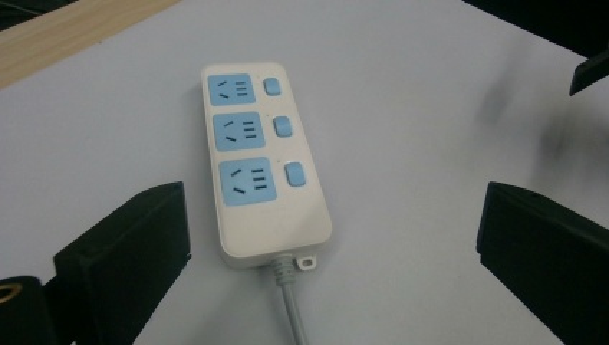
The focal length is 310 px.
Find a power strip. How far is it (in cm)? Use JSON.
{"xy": [272, 209], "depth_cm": 20.1}
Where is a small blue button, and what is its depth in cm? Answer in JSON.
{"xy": [296, 180], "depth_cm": 21.4}
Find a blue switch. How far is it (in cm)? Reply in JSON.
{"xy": [272, 82], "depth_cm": 25.6}
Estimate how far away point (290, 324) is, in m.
0.191
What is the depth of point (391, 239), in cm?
23.6
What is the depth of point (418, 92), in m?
0.326
